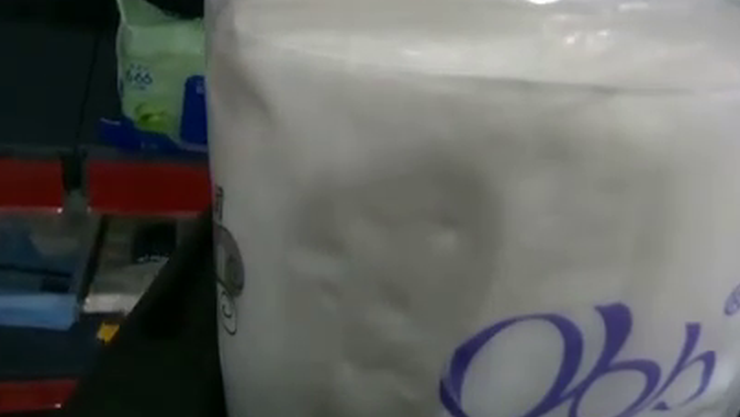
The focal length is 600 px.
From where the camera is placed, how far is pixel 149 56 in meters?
0.356

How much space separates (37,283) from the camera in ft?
2.361

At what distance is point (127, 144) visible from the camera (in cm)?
41.2

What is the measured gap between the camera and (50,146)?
40.6 cm

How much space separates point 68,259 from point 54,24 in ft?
1.187

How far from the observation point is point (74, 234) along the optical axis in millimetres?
763

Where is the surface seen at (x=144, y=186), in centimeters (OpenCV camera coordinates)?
(-15.3, -1.5, 41.5)

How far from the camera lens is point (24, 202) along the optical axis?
1.359ft

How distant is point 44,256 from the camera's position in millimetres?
738

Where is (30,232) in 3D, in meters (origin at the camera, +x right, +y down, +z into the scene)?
(-0.411, 0.028, 0.749)

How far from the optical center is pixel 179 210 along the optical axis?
0.427m

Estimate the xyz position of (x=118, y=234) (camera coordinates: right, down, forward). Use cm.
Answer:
(-31.5, 3.2, 77.3)

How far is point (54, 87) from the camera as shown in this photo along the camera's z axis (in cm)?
43.5
